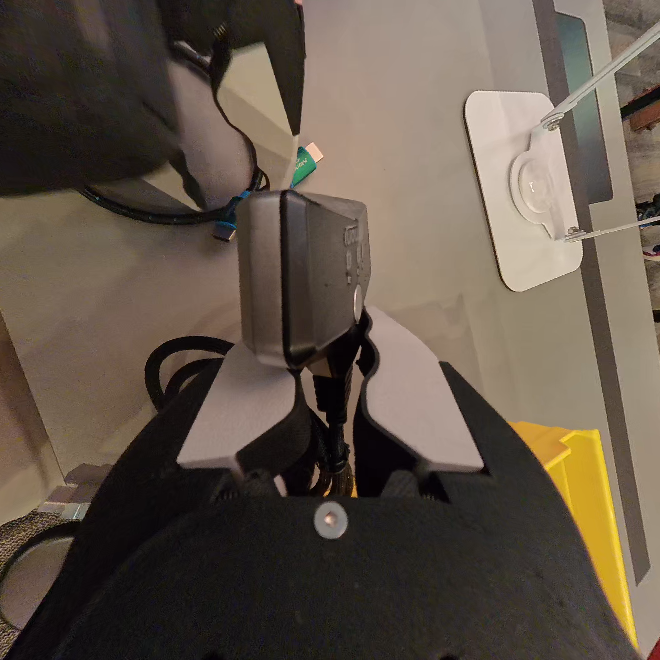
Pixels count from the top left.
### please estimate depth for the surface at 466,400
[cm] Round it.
8 centimeters.

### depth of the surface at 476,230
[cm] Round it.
30 centimeters.

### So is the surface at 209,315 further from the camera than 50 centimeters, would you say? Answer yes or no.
No.

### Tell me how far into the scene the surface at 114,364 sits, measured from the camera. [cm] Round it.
18 centimeters.

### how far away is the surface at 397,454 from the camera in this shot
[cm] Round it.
7 centimeters.

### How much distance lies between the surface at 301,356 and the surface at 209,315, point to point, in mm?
155 millimeters.

